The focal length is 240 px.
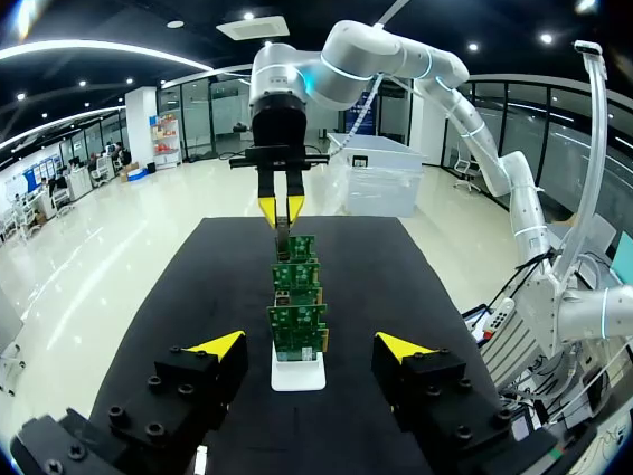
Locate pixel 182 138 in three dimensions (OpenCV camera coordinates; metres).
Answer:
(-3.426, -2.607, 4.978)

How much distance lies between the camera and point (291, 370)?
31.3 centimetres

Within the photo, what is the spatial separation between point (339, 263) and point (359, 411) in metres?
0.363

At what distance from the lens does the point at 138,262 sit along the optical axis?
1.801 meters

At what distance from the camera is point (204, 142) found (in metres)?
5.072

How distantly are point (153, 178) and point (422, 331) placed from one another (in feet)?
18.887

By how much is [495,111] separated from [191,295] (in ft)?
18.542

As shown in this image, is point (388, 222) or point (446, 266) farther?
point (446, 266)

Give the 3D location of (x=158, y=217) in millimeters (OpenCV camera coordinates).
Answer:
(-2095, -292, 2611)

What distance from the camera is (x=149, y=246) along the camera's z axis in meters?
2.029

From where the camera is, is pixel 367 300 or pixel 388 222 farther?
pixel 388 222

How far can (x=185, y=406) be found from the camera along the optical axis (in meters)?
0.051

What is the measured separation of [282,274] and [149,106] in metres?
6.609

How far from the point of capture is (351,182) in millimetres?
2473

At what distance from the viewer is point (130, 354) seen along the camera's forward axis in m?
0.290

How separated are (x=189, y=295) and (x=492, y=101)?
5777mm

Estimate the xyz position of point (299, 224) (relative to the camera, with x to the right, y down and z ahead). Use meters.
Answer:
(-0.056, -0.043, 0.753)

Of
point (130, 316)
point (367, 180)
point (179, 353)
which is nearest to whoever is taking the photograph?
point (179, 353)

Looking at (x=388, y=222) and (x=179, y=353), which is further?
(x=388, y=222)

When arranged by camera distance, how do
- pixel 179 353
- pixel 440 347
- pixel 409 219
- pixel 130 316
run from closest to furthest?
pixel 179 353, pixel 440 347, pixel 130 316, pixel 409 219

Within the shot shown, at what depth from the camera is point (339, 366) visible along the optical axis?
32.9 centimetres

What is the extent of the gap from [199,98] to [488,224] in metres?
6.641

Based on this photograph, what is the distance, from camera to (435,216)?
114.60 inches
